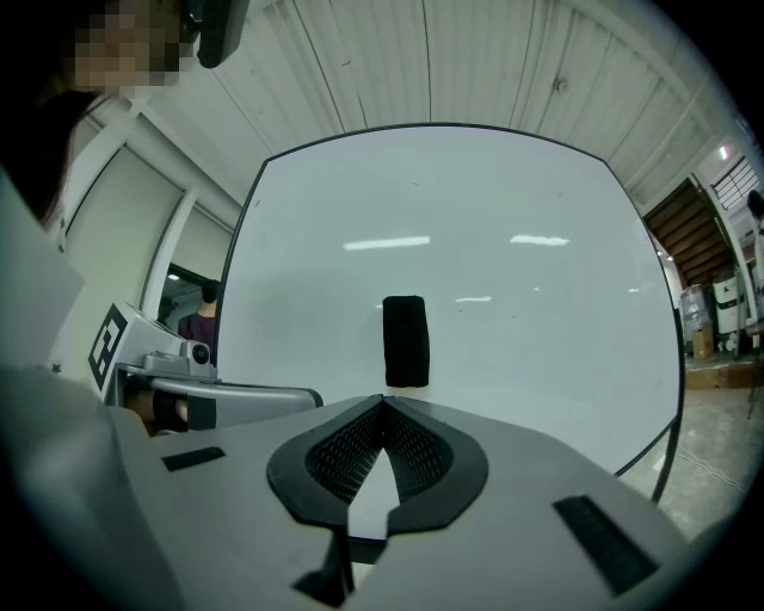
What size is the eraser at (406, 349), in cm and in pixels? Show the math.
Actual size: about 12.7 cm
Edges: (405, 296), (407, 386)
Apparent size = sqrt((407 - 405)^2 + (386 - 296)^2) = 90 px
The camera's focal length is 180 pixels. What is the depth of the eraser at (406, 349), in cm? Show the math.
Depth = focal length * actual size / apparent size = 180 * 12.7 / 90 = 25.4 cm
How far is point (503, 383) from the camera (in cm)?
21.4
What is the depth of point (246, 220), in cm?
37.0
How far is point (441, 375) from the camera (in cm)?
23.2
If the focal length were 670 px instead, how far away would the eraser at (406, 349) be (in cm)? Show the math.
Depth = focal length * actual size / apparent size = 670 * 12.7 / 90 = 94.5 cm
